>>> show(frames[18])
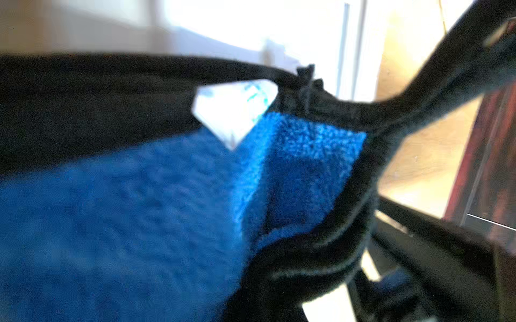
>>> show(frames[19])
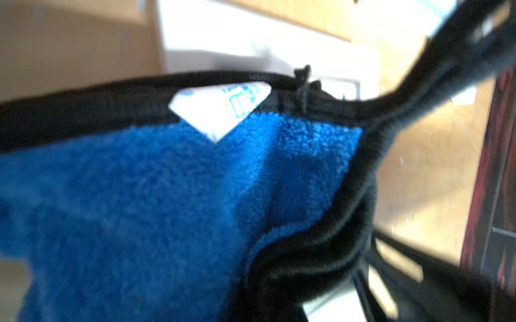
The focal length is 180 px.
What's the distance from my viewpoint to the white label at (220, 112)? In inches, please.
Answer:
2.7
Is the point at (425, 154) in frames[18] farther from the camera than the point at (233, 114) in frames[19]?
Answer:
yes
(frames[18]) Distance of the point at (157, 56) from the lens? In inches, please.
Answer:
2.4
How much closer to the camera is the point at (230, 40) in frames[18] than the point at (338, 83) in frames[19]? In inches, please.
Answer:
2.7
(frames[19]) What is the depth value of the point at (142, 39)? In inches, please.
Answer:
2.9
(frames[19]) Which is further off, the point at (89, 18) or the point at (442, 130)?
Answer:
point at (442, 130)
